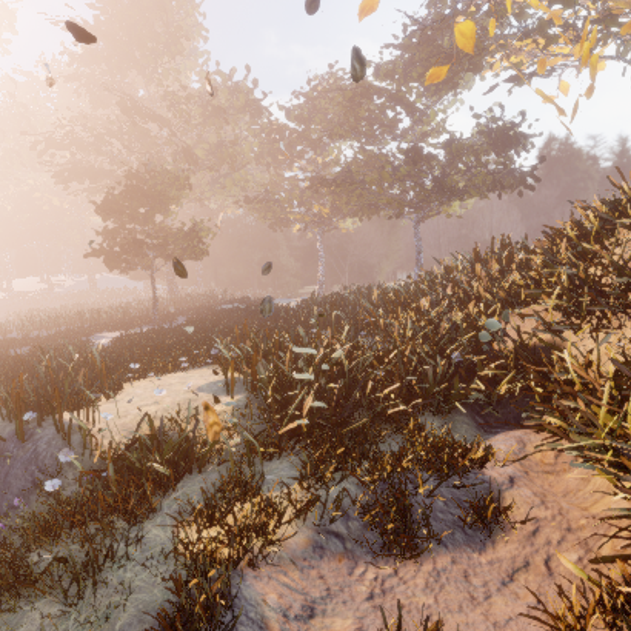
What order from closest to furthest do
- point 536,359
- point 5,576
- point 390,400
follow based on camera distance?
point 5,576 → point 536,359 → point 390,400

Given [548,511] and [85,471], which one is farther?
[85,471]

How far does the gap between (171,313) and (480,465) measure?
26617 mm

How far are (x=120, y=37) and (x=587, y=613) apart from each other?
4612 centimetres

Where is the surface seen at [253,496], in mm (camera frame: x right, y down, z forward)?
(-948, 2648, 7165)

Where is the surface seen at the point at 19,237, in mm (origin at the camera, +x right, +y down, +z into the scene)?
(-43588, -11391, 67485)

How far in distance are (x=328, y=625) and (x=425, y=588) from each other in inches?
49.6

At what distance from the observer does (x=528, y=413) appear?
32.4 ft

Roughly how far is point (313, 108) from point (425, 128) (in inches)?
431

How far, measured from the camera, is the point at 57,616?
16.6ft

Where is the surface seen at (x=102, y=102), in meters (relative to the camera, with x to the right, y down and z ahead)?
(-18.73, -18.61, 40.96)

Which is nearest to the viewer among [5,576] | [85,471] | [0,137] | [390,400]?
[5,576]

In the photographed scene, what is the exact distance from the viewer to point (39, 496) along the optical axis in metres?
7.36

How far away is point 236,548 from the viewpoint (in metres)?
5.52

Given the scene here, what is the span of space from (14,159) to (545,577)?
58.0m

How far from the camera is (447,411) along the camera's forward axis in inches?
407

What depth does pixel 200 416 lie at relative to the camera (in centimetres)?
1002

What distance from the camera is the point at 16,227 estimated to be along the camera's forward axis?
7039 cm

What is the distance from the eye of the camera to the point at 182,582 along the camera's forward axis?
4.98 metres

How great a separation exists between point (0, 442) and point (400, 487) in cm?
760

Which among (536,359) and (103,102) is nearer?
(536,359)

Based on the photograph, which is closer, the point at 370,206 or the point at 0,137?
the point at 370,206

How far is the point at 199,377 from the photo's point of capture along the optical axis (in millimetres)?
12567
